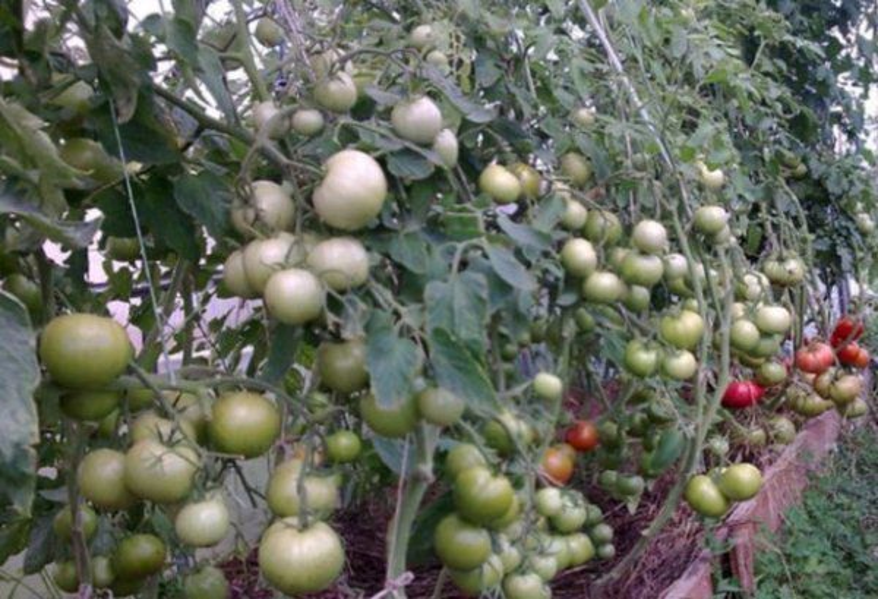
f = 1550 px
**Need depth of the green leaf at (389, 361) from the camera. (in metres)**
Roughly 1.25 m

**Need depth of the green tomato at (84, 350) from the camera. (in metres)**
Roughly 1.24 m

**is the green tomato at (84, 350) thinner than 0.05 m across**
No

**would the green leaf at (389, 361) be more than 0.03 m across**
Yes

**how long the green leaf at (389, 361) is? (in metres)**
Roughly 0.08 m

